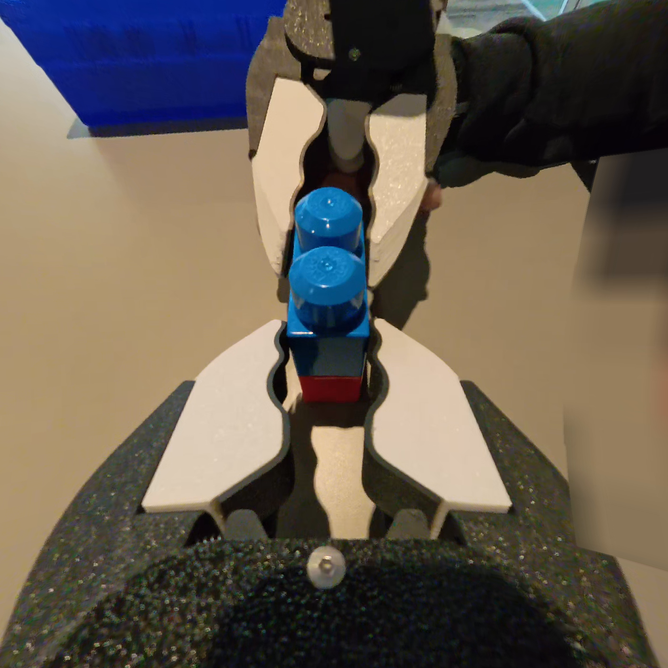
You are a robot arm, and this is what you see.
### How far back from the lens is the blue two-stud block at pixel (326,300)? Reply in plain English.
Roughly 10.6 centimeters from the viewpoint.

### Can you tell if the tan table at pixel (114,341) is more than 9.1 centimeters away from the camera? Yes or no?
Yes

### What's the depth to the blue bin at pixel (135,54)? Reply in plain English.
Estimated at 28.6 centimeters.

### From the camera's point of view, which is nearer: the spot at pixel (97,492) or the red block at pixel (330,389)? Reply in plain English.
The spot at pixel (97,492) is the nearer one.

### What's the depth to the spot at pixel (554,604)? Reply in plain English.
Roughly 4.8 centimeters.

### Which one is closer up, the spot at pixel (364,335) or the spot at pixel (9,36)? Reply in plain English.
The spot at pixel (364,335) is nearer the lens.

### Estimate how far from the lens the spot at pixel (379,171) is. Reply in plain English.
About 15.2 centimeters.

